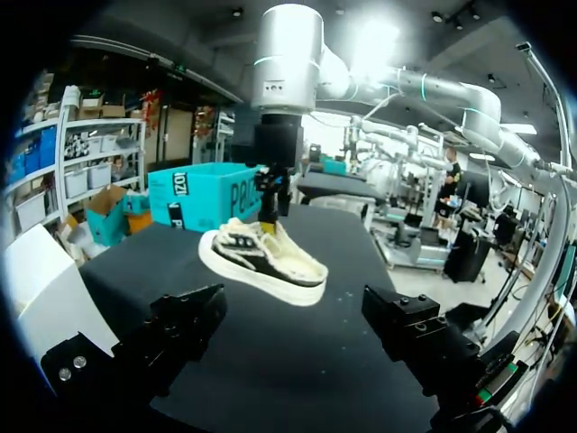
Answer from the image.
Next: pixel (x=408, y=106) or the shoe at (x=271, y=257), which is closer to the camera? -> The shoe at (x=271, y=257).
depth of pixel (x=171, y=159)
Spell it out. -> Two hundred eighty-two centimetres.
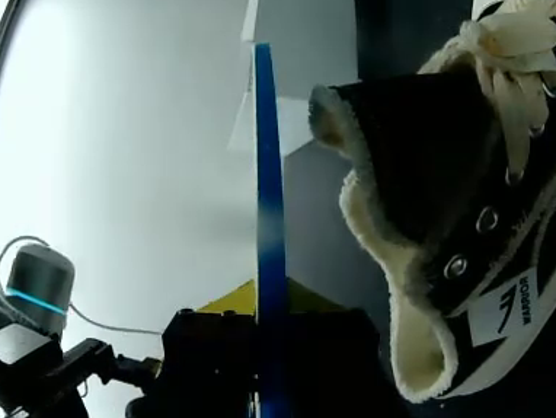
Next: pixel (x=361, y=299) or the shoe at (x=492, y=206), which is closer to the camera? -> The shoe at (x=492, y=206).
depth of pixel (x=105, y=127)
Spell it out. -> One hundred forty-seven centimetres.
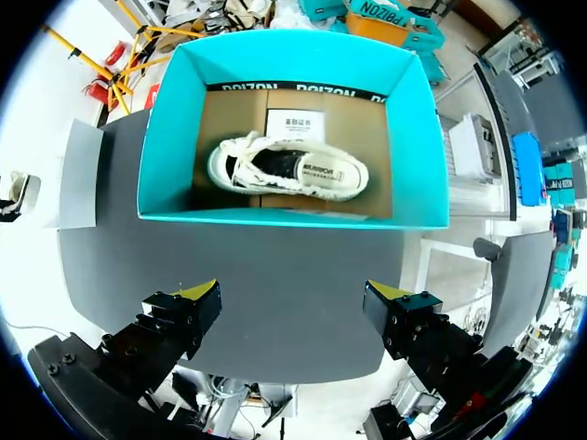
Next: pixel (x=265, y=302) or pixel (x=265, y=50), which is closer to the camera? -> Pixel (x=265, y=50).
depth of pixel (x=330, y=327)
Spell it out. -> Thirty-six centimetres.
